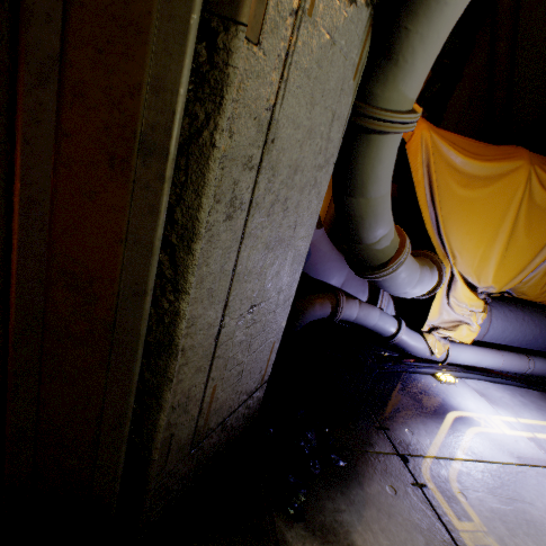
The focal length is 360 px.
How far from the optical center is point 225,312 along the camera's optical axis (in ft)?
4.76

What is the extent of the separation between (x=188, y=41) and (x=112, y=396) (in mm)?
999

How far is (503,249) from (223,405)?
380 cm

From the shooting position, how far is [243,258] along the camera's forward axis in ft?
4.65

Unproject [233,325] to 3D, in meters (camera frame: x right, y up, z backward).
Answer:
(-0.18, -0.23, -1.57)

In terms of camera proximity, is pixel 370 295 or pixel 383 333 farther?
pixel 370 295

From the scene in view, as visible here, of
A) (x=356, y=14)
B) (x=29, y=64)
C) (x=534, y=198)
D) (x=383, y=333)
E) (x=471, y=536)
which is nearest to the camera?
(x=29, y=64)

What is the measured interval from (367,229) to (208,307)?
1464mm

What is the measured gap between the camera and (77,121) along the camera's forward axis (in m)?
0.82

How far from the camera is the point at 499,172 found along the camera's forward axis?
390cm

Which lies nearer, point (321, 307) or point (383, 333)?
point (321, 307)

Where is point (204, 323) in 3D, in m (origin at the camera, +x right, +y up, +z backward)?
(-0.26, -0.19, -1.32)

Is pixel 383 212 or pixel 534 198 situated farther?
pixel 534 198

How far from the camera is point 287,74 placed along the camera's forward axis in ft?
4.00

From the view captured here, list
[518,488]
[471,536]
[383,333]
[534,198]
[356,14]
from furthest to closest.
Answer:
[534,198], [383,333], [518,488], [471,536], [356,14]

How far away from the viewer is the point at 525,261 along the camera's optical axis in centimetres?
435

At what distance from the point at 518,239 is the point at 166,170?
4.50m

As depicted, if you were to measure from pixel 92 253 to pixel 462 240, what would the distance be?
398 cm

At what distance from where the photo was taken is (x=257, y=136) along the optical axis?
1186 mm

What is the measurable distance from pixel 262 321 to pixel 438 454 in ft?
6.27

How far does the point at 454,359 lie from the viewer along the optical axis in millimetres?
4153

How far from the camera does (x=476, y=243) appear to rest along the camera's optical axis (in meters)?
4.09

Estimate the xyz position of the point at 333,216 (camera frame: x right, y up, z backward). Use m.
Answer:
(0.79, 0.74, -4.84)
